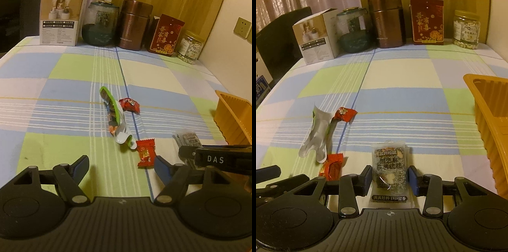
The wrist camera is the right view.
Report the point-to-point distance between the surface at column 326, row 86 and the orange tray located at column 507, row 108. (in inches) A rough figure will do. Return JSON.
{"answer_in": 15}
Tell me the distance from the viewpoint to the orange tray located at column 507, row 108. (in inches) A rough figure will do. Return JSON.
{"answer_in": 7}
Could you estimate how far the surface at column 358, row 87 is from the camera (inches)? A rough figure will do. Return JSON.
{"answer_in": 12}
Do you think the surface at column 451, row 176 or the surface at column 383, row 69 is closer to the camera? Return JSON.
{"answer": "surface at column 451, row 176"}
